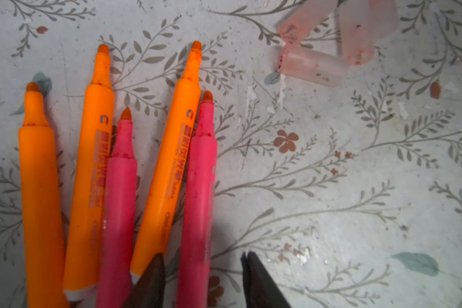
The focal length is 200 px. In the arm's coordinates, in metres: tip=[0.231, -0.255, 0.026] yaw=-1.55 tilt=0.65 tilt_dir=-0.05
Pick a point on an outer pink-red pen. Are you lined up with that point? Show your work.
Outer pink-red pen: at (197, 202)
Where the gripper would land if lowered straight down: (203, 262)
Offset right in the image ≈ -0.003 m
Offset up in the image ≈ 0.026 m
Image right, in the arm's axes = (cos(yaw), sin(yaw)) = (cos(-1.55), sin(-1.55)) = (0.021, -1.000)
Image up, in the arm's axes = (-sin(yaw), cos(yaw)) = (1.000, 0.021)
Move = offset right × image right + offset up × image up = -0.003 × (0.021, -1.000) + 0.026 × (1.000, 0.021) = (0.026, 0.004) m
New position = tip + move = (0.231, -0.255) + (0.026, 0.004) = (0.257, -0.251) m
Length of the move = √(0.026² + 0.004²) = 0.026 m
Lined up (within 0.02 m)? 0.026 ≥ 0.02, so no
